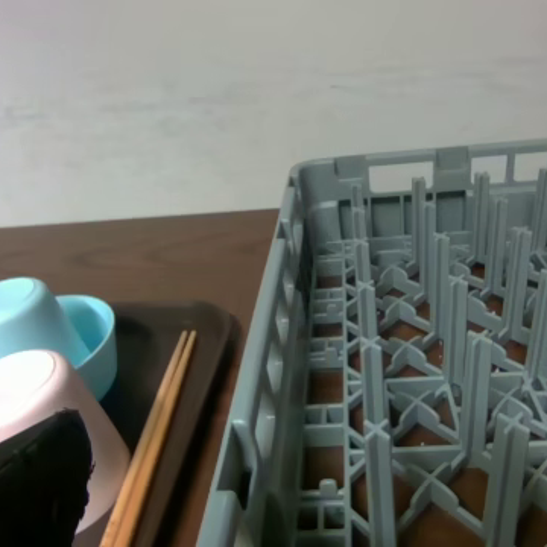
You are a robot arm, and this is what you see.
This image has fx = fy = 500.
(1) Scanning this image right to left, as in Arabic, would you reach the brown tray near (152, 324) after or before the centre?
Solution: after
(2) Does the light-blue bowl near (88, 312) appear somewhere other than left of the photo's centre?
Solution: no
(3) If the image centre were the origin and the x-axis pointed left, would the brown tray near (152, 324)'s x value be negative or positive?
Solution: positive
